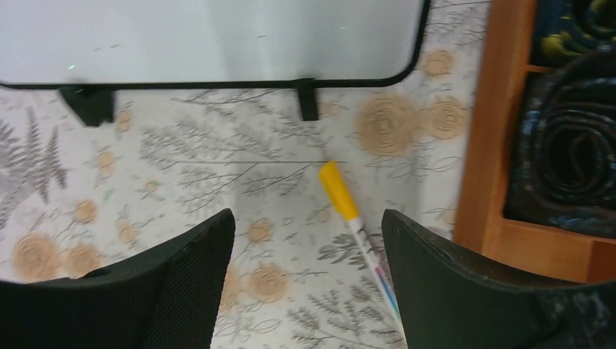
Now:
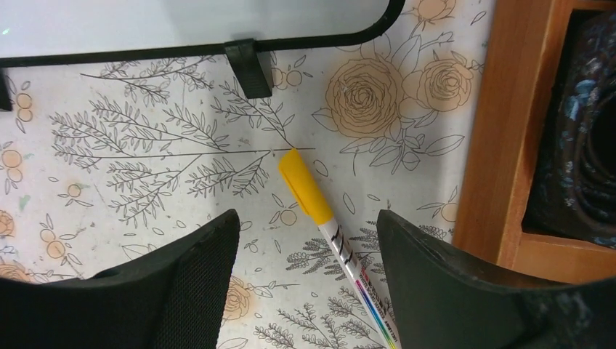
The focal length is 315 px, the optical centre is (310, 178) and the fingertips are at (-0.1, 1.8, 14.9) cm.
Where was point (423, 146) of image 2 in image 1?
[429, 164]
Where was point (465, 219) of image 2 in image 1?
[461, 220]
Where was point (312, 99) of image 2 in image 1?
[347, 126]
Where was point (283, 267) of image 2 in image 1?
[315, 258]
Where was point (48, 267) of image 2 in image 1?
[117, 251]
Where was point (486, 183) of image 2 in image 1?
[476, 188]
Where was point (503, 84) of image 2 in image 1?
[487, 119]
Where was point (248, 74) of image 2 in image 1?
[306, 103]
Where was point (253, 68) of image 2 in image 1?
[310, 99]
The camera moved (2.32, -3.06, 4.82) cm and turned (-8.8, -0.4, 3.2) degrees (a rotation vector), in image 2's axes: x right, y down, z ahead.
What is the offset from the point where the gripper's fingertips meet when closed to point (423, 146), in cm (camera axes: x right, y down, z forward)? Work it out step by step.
Same point in image 1: (429, 164)
Lens distortion: small
Corrected for the turn = (429, 164) rotated by (8.8, 0.4, -3.2) degrees = (432, 108)
Disparity in y = 108 - 146 = -38 px
Pixels from centre = 108 - 178 = -70 px
Depth = (focal length * move down - pixels from centre * move ahead) / disparity = (315 * (-3.06) - (-70) * 4.82) / (-38) = (-963.9 - (-337.4)) / (-38) = -626.5 / (-38) = 16.5 cm
Right of the camera = (x - centre x) * depth / focal length = (423 - 310) * 16.5 / 315 = 5.9 cm
Down from the camera = (y - centre y) * depth / focal length = (146 - 178) * 16.5 / 315 = -1.7 cm
From the fingertips = (right, down, depth) - fingertips = (5.9, -1.7, 16.5) - (-0.1, 1.8, 14.9) = (6.0, -3.5, 1.6) cm
Would closing now pinch that exact spot? no
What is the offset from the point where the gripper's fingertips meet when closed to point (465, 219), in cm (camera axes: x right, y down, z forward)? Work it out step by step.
Same point in image 1: (461, 220)
Lens distortion: small
Corrected for the turn = (461, 220) rotated by (8.8, 0.4, -3.2) degrees = (463, 163)
Disparity in y = 163 - 219 = -56 px
Pixels from centre = 163 - 178 = -15 px
Depth = (focal length * move down - pixels from centre * move ahead) / disparity = (315 * (-3.06) - (-15) * 4.82) / (-56) = (-963.9 - (-72.3)) / (-56) = -891.6 / (-56) = 15.9 cm
Right of the camera = (x - centre x) * depth / focal length = (465 - 310) * 15.9 / 315 = 7.8 cm
Down from the camera = (y - centre y) * depth / focal length = (219 - 178) * 15.9 / 315 = 2.1 cm
From the fingertips = (right, down, depth) - fingertips = (7.8, 2.1, 15.9) - (-0.1, 1.8, 14.9) = (7.9, 0.3, 1.0) cm
Would closing now pinch that exact spot? no
